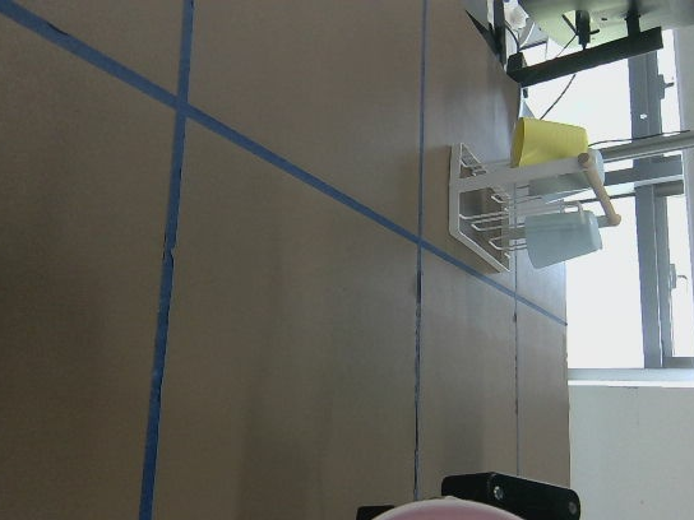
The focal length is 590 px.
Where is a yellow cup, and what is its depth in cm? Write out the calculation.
Location: (540, 140)
Opposite edges: (549, 121), (549, 161)
Apparent size = 161 − 121 = 40 px
True size ≈ 5.2 cm
Distance from the camera = focal length × true size / apparent size = 590 × 5.2 / 40 = 76.7 cm
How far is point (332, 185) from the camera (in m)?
0.566
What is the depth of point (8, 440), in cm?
30.1
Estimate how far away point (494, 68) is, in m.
1.010
